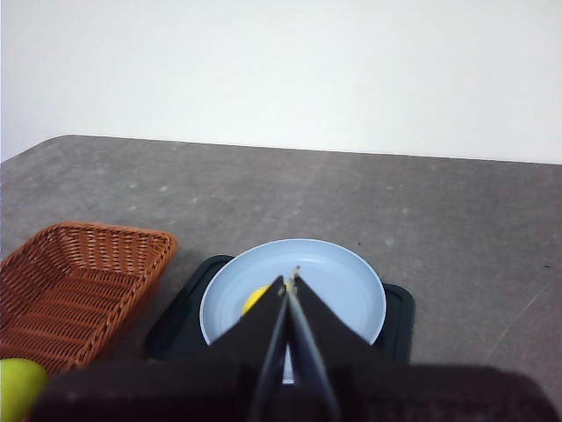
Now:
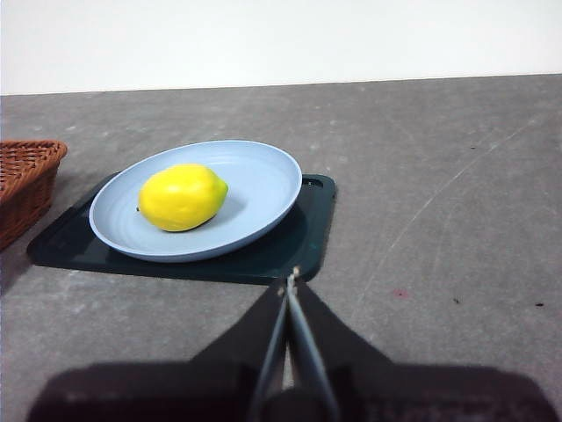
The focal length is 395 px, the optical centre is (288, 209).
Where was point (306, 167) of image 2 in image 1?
[383, 270]
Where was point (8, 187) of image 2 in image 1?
[136, 292]
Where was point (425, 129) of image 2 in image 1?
[499, 234]
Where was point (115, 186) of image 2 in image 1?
[217, 284]
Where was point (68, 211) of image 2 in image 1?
[175, 299]
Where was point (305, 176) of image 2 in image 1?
[384, 285]
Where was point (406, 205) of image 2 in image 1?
[482, 334]
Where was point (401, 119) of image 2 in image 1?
[474, 215]
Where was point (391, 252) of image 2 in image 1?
hidden
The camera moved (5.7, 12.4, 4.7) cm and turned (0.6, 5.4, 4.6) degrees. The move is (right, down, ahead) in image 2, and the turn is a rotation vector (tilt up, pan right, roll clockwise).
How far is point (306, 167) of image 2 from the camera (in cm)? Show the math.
Match in image 1: (383, 270)
Lens distortion: small
Corrected for the turn = (383, 270) rotated by (-0.6, -5.4, -4.6) degrees = (349, 267)
Shift in y = 267 - 167 = 100 px
Pixels from centre = 267 - 209 = 58 px
Depth = (focal length * move down - pixels from centre * move ahead) / shift = (395 * 12.4 - 58 * 4.7) / 100 = (4898 - 272.6) / 100 = 4625.4 / 100 = 46.3 cm
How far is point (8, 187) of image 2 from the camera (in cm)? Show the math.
Match in image 1: (136, 292)
Lens distortion: small
Corrected for the turn = (136, 292) rotated by (-0.6, -5.4, -4.6) degrees = (99, 314)
Shift in y = 314 - 187 = 127 px
Pixels from centre = 314 - 209 = 105 px
Depth = (focal length * move down - pixels from centre * move ahead) / shift = (395 * 12.4 - 105 * 4.7) / 127 = (4898 - 493.5) / 127 = 4404.5 / 127 = 34.7 cm
